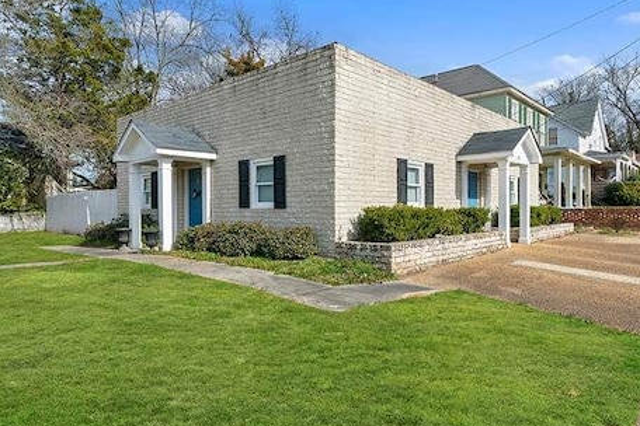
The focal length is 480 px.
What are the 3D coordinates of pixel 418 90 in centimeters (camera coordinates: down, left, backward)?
(-338, -273, -1305)

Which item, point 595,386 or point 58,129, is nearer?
point 595,386

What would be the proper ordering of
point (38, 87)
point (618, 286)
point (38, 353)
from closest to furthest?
point (38, 353) → point (618, 286) → point (38, 87)

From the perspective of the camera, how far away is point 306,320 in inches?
236

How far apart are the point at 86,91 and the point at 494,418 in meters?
26.9

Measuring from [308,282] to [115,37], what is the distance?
83.3 feet

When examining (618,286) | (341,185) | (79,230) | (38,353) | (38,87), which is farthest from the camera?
(38,87)

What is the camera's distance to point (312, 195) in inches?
437

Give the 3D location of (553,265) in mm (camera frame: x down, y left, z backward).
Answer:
(1135, -5060, -10228)

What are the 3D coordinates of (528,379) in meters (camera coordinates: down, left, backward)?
(1.41, -1.77, -4.03)

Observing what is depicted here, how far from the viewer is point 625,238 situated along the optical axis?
15.4 m

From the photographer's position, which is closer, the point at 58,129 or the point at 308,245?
the point at 308,245

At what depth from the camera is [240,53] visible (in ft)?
108

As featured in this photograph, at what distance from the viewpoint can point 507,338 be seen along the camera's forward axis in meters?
5.19

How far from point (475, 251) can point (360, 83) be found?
5.13 m

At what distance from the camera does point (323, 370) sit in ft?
13.9

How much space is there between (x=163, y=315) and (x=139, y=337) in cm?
92

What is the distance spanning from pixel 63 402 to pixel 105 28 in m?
28.2

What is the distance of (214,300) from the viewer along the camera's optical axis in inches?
279

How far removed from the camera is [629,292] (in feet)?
24.8

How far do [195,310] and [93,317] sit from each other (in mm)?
1251

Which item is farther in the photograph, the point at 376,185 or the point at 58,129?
the point at 58,129

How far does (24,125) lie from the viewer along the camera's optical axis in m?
20.8
